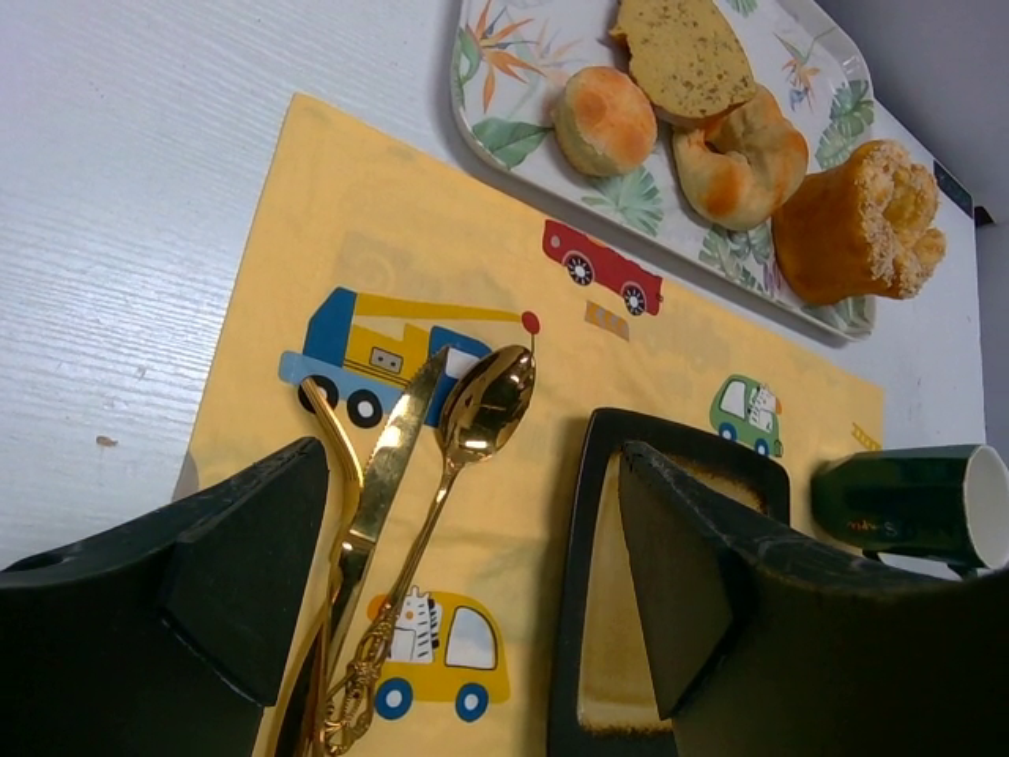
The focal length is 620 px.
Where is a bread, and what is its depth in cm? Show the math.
Pixel: (853, 235)
Edges: (775, 236), (935, 212)
Span in the image = √((935 - 775)² + (236 - 212)²) = 162 px
Actual span ≈ 12.2 cm
Depth = focal length × actual span / span in the image = 620 × 12.2 / 162 = 46.7 cm
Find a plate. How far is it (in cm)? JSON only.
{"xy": [521, 48], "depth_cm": 37.5}
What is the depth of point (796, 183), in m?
0.445
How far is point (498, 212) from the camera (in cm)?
35.4
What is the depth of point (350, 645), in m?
0.279
